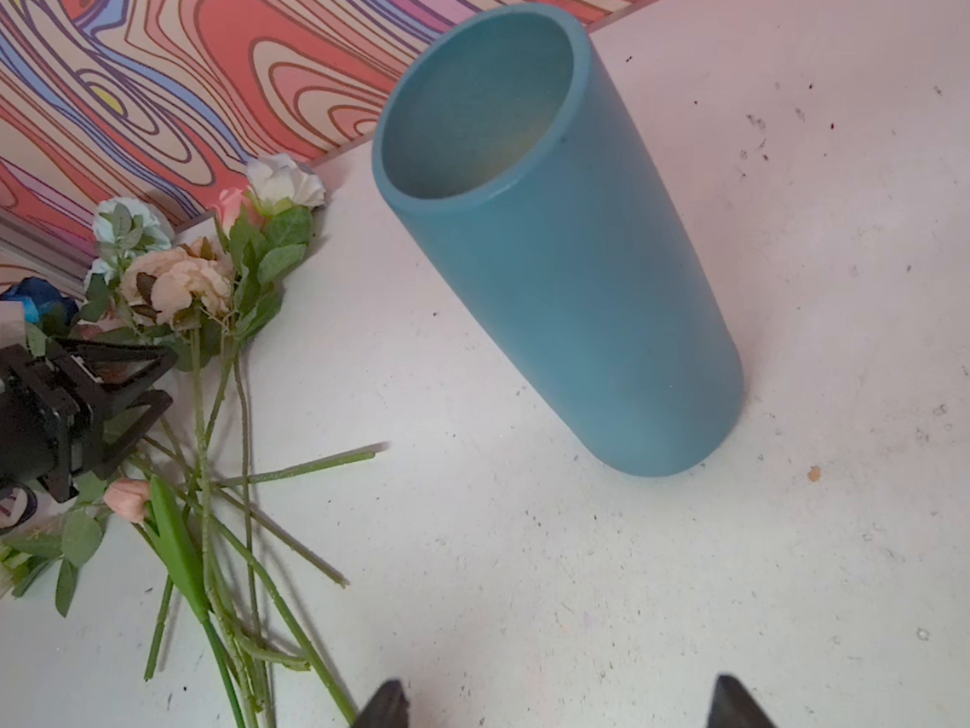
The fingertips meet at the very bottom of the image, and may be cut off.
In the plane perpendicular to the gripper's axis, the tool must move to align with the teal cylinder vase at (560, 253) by 0 cm right and 4 cm up.
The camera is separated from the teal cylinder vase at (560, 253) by 17 cm.
